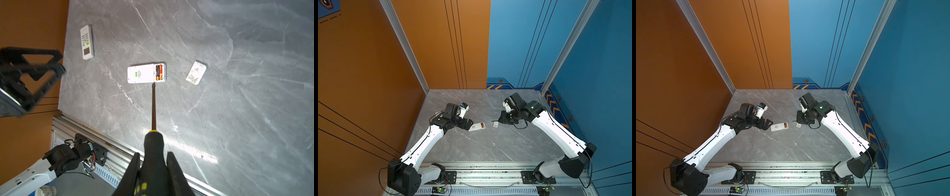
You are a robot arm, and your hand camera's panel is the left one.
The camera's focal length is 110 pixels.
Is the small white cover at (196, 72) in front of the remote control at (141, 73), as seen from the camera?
yes
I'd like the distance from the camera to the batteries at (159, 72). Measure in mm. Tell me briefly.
Seen from the camera, the batteries at (159, 72) lies at a depth of 350 millimeters.
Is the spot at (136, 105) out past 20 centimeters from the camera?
yes
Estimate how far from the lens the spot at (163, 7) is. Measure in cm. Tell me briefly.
The camera sees the spot at (163, 7) at a depth of 35.7 centimeters.
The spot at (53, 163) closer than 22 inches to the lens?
yes
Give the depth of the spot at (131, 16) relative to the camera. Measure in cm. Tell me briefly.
Relative to the camera, the spot at (131, 16) sits at a depth of 40.6 centimeters.
